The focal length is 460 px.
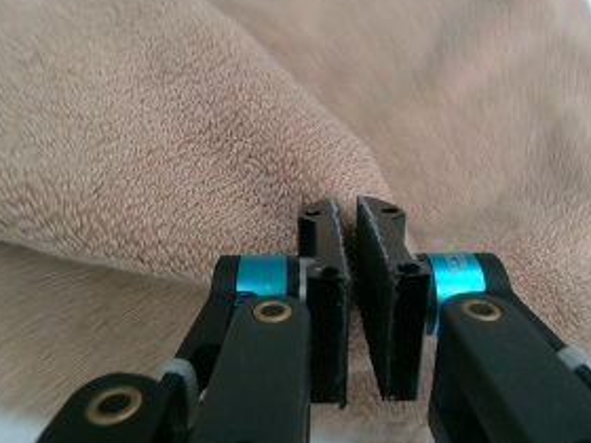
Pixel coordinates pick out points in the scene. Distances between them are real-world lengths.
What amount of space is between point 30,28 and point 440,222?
0.570 ft

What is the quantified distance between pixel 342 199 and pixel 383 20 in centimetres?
11.2

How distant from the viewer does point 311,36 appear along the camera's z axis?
201mm

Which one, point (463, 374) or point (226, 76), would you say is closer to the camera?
point (463, 374)

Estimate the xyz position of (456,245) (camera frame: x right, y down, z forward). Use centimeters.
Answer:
(5.5, 0.8, 15.6)

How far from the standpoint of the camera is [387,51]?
19.4 cm

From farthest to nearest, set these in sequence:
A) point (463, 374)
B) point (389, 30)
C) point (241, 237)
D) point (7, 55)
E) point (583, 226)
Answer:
point (389, 30) → point (7, 55) → point (583, 226) → point (241, 237) → point (463, 374)

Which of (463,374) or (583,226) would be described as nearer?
(463,374)

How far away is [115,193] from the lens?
13.6 cm

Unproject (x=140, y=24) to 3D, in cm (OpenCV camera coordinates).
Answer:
(-5.7, -7.3, 16.9)

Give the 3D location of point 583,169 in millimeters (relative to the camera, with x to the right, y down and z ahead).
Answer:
(104, -19, 164)

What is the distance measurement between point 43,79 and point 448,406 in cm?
17.2

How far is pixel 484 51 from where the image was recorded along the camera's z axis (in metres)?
0.190

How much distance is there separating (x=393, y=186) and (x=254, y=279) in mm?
97

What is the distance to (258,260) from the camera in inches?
3.49

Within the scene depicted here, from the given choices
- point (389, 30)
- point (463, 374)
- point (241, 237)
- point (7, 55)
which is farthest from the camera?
point (389, 30)

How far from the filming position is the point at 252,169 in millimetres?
139

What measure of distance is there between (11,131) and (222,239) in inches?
3.52

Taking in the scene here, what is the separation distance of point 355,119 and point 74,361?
13.0 cm

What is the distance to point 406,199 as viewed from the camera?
0.165 metres

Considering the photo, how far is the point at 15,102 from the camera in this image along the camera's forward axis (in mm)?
165

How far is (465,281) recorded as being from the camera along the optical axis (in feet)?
0.269
